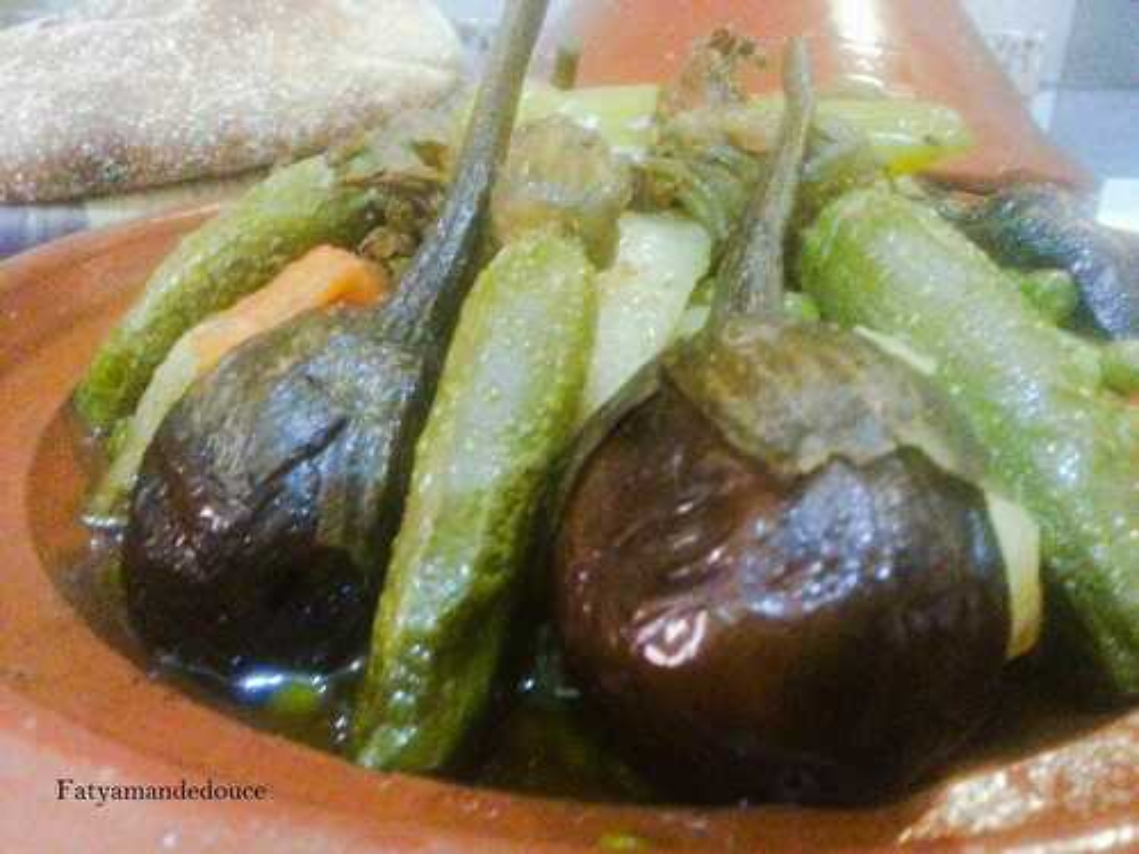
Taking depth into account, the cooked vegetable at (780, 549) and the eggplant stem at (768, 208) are 100 millimetres apart.
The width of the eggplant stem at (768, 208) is 8 millimetres.
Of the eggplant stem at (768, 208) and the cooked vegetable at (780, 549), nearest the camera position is the cooked vegetable.
